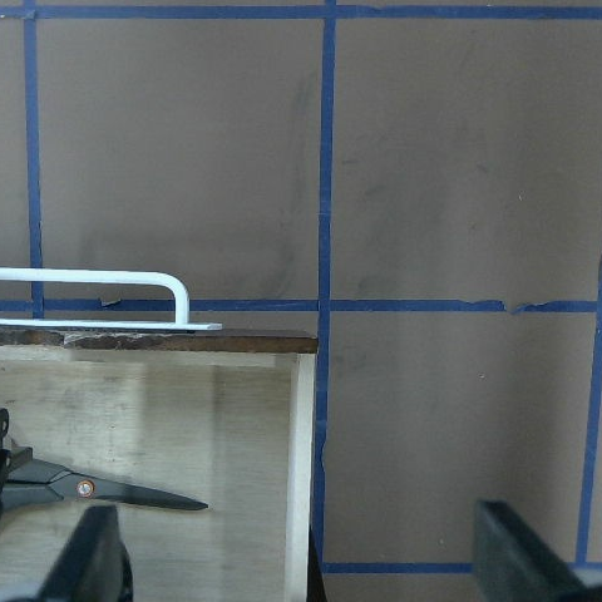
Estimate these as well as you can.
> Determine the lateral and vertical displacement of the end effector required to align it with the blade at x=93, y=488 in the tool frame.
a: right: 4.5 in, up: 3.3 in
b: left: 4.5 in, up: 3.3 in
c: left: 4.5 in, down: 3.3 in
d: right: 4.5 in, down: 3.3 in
c: left: 4.5 in, down: 3.3 in
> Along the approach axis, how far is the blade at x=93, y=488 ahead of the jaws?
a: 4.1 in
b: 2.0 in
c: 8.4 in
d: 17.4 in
c: 8.4 in
